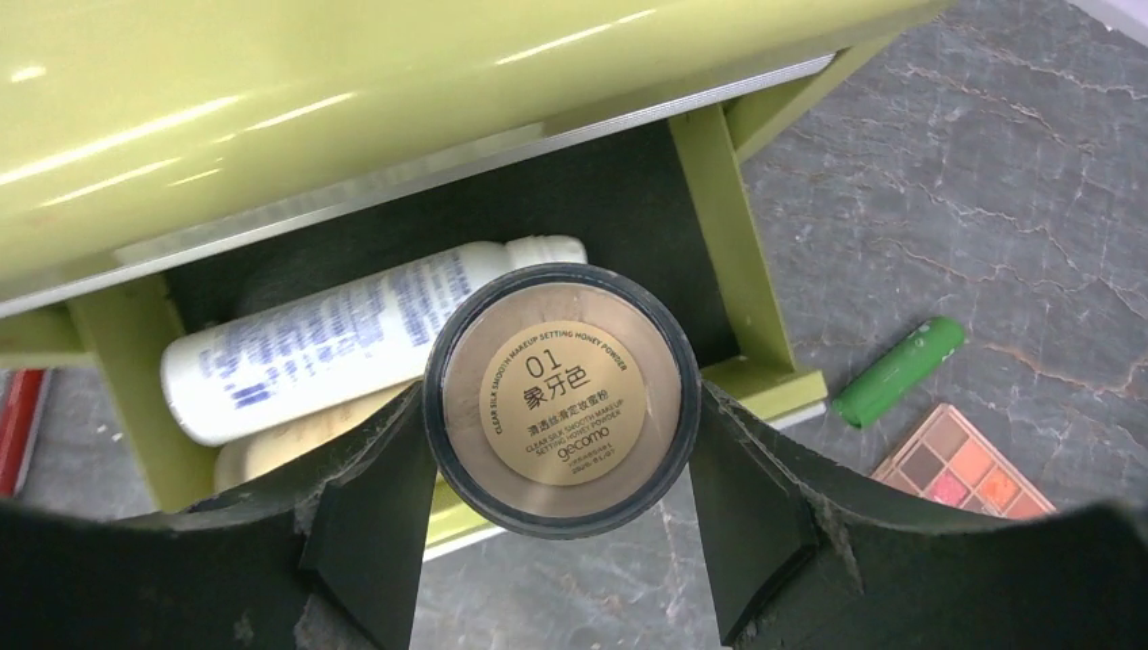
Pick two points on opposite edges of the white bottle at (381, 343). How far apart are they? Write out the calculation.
Actual size ≈ 4.0 cm
Edges: (360, 279), (395, 383)
Size in pixels = √((395 - 360)² + (383 - 279)²) = 110 px
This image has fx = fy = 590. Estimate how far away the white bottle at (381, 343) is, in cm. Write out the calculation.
Depth = focal length · actual size / size in pixels = 590 · 4.0 / 110 = 21.5 cm
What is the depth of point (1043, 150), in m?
0.301
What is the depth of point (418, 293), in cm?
21.1
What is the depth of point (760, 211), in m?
0.286
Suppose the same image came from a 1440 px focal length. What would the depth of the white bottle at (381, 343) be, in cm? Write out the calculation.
Depth = focal length · actual size / size in pixels = 1440 · 4.0 / 110 = 52.4 cm
